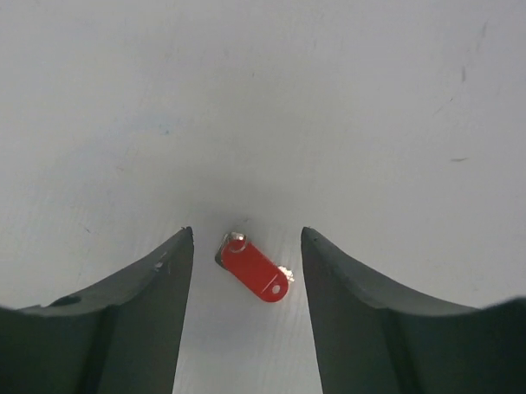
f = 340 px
### Say whether the small red key tag is less than 0.03 m from the pincer tips. (Y/N)
N.

